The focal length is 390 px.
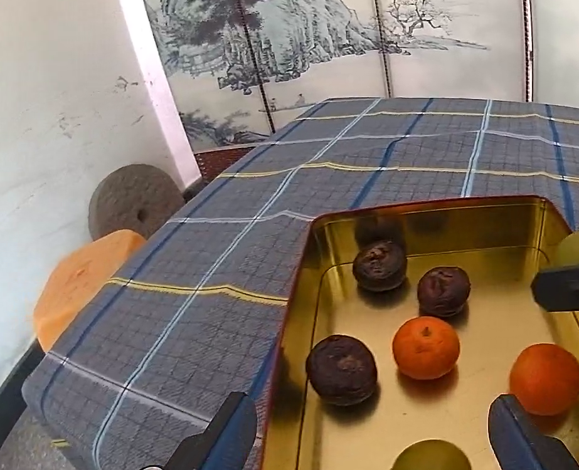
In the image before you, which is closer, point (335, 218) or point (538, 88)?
point (335, 218)

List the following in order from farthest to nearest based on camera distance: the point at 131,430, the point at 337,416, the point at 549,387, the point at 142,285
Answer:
the point at 142,285 > the point at 131,430 > the point at 337,416 > the point at 549,387

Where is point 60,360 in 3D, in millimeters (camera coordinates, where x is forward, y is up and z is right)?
(319, -109, -233)

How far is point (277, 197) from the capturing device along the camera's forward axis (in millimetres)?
449

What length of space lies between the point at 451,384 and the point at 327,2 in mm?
1283

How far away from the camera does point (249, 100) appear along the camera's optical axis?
5.007 feet

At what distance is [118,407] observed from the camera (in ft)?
0.823

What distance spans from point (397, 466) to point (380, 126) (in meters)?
0.514

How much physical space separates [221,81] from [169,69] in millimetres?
307

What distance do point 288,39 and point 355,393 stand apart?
53.42 inches

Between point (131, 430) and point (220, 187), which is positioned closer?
point (131, 430)

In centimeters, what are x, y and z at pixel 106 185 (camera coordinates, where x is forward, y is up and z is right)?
(151.0, 22.9, -78.5)

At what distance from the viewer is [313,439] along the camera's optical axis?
19.5 cm

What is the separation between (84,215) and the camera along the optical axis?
150.1 centimetres

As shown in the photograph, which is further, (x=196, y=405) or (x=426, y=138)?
(x=426, y=138)

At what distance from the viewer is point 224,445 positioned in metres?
0.085

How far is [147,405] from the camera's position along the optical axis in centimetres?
24.4

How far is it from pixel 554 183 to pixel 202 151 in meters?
1.689

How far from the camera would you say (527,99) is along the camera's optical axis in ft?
2.721

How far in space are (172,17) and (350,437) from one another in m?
1.723

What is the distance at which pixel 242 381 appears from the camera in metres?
0.244

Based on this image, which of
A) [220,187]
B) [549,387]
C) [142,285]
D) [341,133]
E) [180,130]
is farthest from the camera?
[180,130]

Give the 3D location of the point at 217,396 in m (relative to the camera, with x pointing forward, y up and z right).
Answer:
(0.238, -0.104, -0.051)
